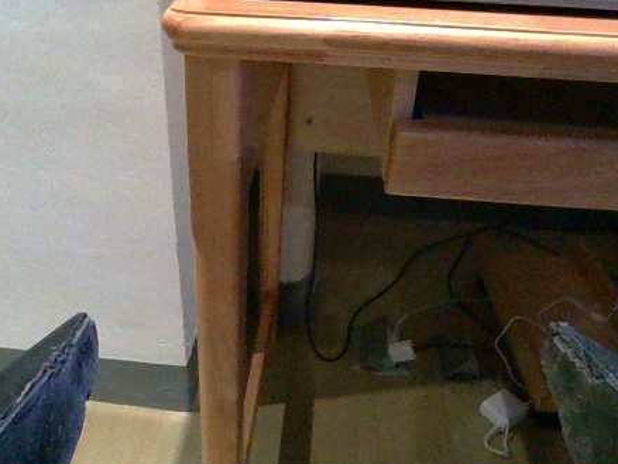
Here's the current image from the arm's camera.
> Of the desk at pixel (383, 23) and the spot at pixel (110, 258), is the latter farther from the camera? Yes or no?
Yes.
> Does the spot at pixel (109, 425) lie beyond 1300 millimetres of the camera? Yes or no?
No.
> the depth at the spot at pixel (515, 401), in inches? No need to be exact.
41 inches.
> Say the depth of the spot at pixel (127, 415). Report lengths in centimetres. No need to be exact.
94 centimetres.
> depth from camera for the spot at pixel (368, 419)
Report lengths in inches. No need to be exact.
39 inches.
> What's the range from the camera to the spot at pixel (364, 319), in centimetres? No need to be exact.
121 centimetres.
